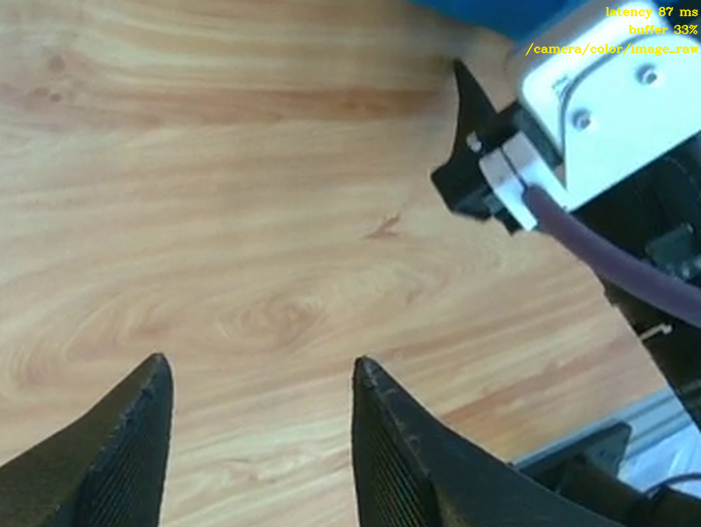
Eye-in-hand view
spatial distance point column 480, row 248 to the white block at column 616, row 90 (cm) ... 22
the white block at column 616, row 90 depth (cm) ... 25
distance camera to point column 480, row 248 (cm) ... 47
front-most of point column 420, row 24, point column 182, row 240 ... point column 182, row 240
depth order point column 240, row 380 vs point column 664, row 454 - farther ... point column 664, row 454
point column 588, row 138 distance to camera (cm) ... 26
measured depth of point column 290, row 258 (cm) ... 36
